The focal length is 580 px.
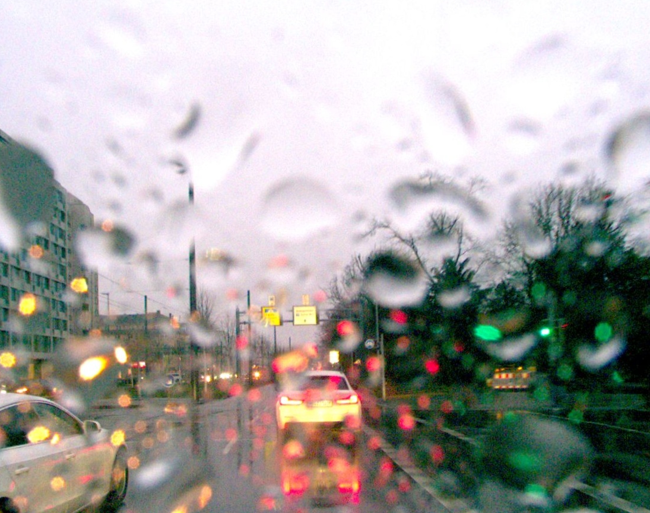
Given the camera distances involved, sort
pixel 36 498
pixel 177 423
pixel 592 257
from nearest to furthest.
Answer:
pixel 36 498 → pixel 177 423 → pixel 592 257

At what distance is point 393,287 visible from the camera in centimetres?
4266

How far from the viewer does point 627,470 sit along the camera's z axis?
25.3 ft

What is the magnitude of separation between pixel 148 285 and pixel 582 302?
3687 cm

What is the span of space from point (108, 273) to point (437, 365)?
22.9 m

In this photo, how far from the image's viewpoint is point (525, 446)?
3377cm

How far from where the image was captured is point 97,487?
5.49 meters

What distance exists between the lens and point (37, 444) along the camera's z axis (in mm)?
4425

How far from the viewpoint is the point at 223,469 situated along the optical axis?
2500cm

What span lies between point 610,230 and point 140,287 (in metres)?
44.2

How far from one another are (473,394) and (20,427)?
1331 inches

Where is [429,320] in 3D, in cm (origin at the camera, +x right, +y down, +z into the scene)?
(743, 464, 4192)

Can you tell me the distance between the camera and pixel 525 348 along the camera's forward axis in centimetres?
3471

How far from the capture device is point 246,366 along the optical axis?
164ft

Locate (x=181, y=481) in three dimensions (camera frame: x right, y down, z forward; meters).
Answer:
(-6.53, 9.93, 24.37)

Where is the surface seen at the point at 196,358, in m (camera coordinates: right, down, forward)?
(-6.04, 4.67, 26.03)

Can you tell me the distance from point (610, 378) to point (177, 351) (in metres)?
39.5

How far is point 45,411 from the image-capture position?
16.6 ft

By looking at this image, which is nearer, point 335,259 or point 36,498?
point 36,498

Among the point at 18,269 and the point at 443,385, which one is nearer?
the point at 443,385

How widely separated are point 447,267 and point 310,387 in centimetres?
3654

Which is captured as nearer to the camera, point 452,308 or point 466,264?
point 452,308

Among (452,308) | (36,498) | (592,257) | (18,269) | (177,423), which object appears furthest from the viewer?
(18,269)
